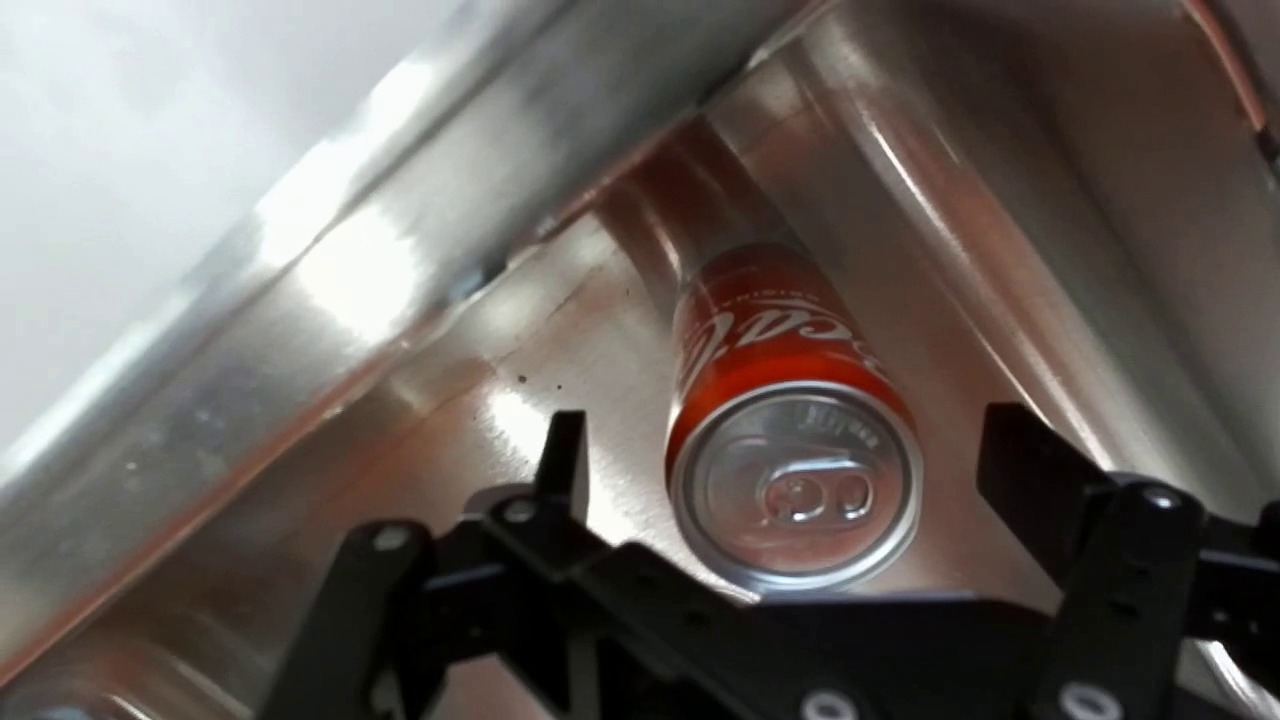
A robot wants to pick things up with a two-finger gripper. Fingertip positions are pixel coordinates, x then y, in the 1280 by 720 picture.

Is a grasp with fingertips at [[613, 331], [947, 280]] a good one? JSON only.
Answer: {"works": false, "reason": "slips"}

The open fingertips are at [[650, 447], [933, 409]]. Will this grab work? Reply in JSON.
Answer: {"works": true}

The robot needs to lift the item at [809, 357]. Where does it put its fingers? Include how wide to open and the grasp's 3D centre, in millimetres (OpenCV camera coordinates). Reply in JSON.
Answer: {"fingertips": [[631, 433], [948, 405]], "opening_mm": 76, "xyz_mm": [34, 14, 179]}

